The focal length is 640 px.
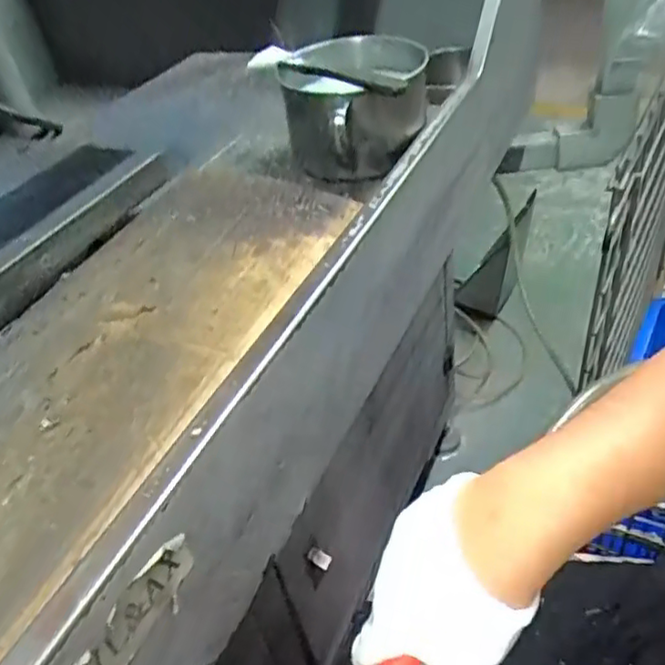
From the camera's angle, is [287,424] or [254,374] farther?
[287,424]

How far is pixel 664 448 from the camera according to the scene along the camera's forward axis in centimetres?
31.1

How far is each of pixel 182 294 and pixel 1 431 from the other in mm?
142

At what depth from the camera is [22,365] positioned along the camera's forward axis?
403 mm

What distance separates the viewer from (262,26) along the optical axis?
90.1 centimetres

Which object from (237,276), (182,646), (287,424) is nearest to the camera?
(182,646)

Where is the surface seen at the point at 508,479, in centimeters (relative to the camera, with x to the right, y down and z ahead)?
(8.7, 7.3, 31.4)

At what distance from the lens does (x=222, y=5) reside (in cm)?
92.7

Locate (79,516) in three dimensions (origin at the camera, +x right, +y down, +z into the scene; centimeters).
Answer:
(-12.8, 9.3, 32.2)

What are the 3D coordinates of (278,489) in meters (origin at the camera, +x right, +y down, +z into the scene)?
(-0.035, 0.103, 0.417)

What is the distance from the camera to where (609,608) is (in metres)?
0.47

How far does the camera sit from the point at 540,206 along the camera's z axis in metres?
2.08

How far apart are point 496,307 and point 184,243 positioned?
1269mm

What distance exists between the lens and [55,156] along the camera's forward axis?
596 mm

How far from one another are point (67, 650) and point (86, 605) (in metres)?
0.02

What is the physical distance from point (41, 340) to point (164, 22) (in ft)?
2.74

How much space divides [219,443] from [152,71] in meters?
1.04

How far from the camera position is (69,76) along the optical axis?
51.27 inches

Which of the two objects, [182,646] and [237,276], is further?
[237,276]

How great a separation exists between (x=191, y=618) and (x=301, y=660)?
1.535 ft

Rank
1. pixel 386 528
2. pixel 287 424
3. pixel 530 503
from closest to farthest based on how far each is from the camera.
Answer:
pixel 530 503 → pixel 287 424 → pixel 386 528

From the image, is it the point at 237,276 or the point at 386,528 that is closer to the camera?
the point at 237,276

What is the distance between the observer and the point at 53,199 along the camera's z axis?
54.2cm
